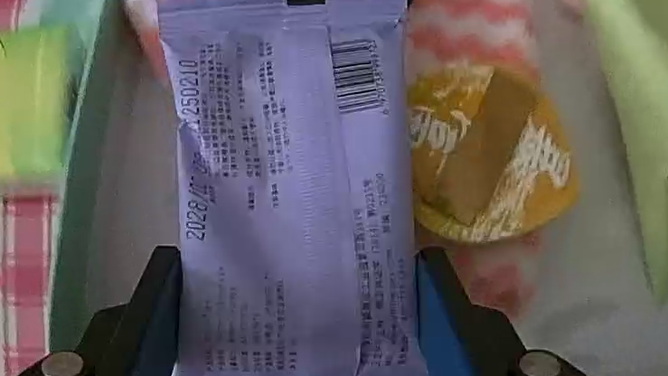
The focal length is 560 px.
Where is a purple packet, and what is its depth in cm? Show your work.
Position in the image: (294, 161)
Opposite edges: (178, 211), (411, 196)
Span in pixels = sqrt((411 - 178)^2 + (211 - 196)^2) = 233 px
True span: about 5.0 cm
Depth = focal length * true span / span in pixels = 560 * 5.0 / 233 = 12.0 cm
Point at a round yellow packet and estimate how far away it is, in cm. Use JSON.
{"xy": [494, 173], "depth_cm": 12.8}
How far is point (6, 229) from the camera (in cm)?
14.3
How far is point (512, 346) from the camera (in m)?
0.082
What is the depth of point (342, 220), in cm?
11.5
